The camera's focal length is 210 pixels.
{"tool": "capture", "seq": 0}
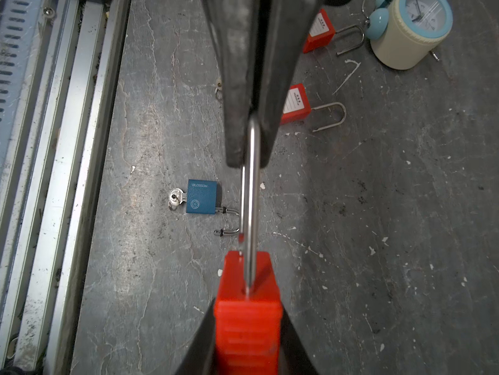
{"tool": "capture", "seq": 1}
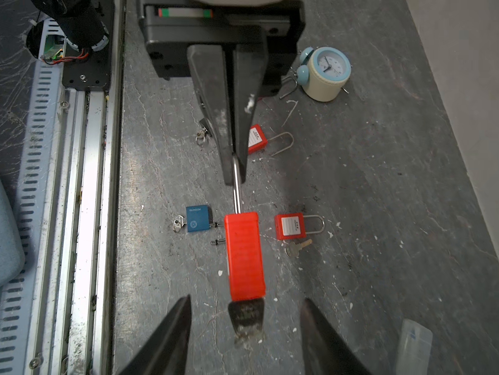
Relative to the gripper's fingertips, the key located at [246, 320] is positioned 0.1 inches to the right, 1.5 inches down and 0.7 inches forward.
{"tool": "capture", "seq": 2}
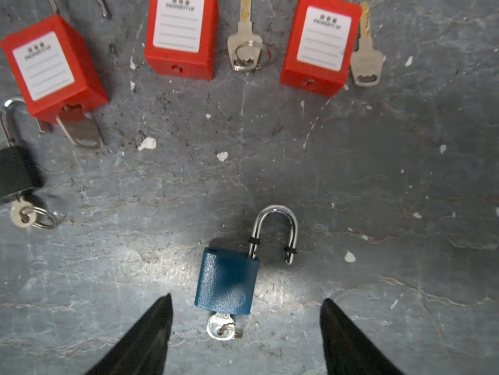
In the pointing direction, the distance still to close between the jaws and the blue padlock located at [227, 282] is 1.3 inches.
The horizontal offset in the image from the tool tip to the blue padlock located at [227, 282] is 0.4 inches to the left.
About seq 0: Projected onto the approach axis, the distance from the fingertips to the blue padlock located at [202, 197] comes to 6.1 inches.
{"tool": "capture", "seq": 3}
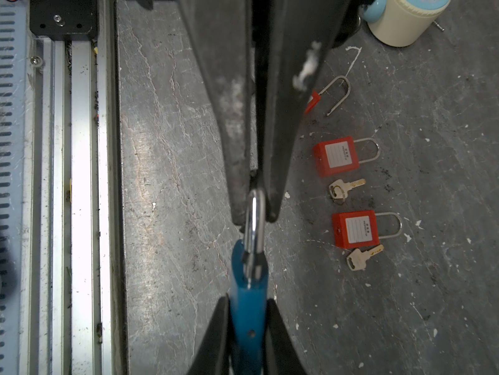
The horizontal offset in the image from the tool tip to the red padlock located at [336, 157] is 4.4 inches to the right.
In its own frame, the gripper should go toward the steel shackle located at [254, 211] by 0.2 inches to the right and 1.9 inches up.
